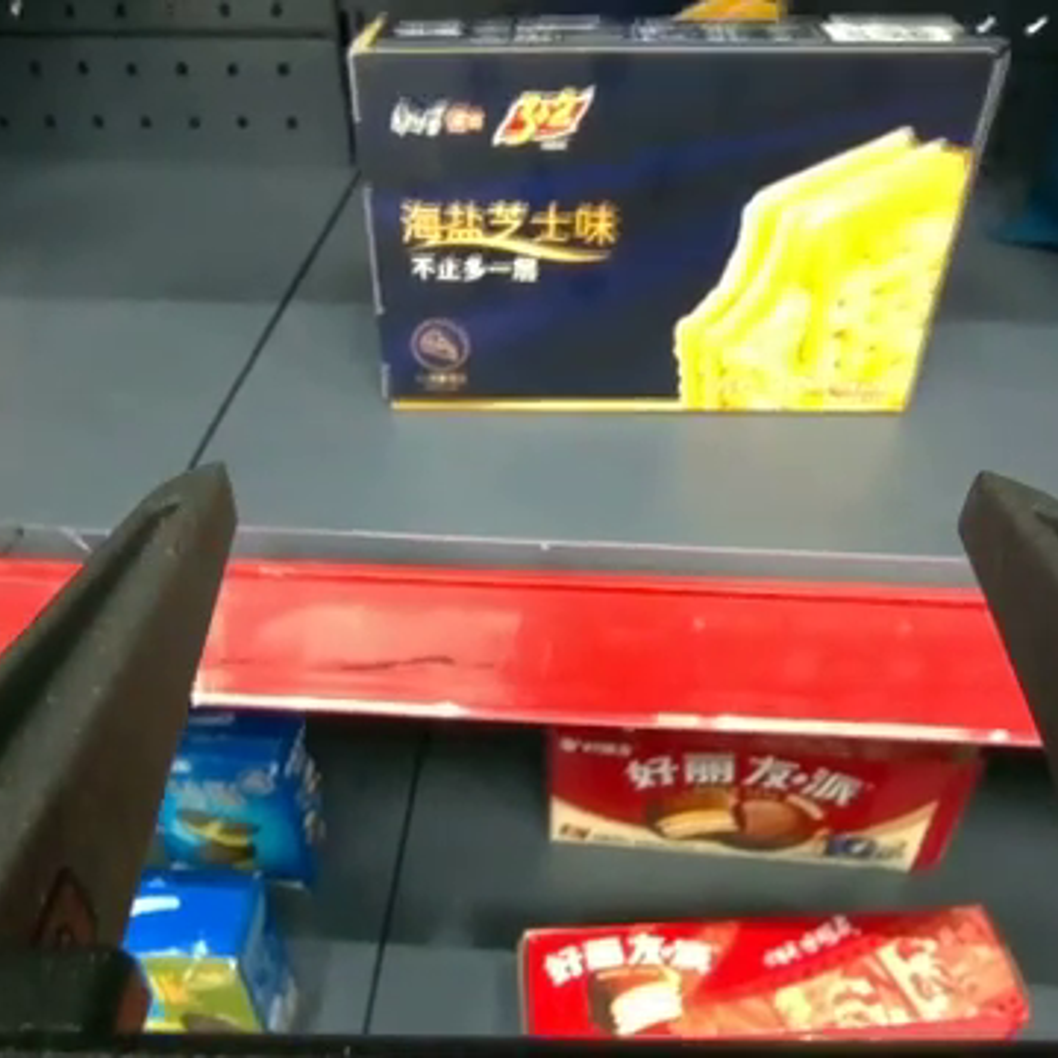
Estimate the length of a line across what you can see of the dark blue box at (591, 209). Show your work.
Real size: about 17.3 cm
Edges: (367, 207), (966, 213)
Size in pixels = sqrt((966 - 367)^2 + (213 - 207)^2) = 599 px
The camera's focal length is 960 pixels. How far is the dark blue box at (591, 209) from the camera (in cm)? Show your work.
Depth = focal length * real size / size in pixels = 960 * 17.3 / 599 = 27.7 cm
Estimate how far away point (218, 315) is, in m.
0.369
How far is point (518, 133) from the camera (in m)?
0.267
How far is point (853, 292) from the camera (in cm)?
29.6
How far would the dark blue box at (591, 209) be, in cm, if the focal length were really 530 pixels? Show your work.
Depth = focal length * real size / size in pixels = 530 * 17.3 / 599 = 15.3 cm
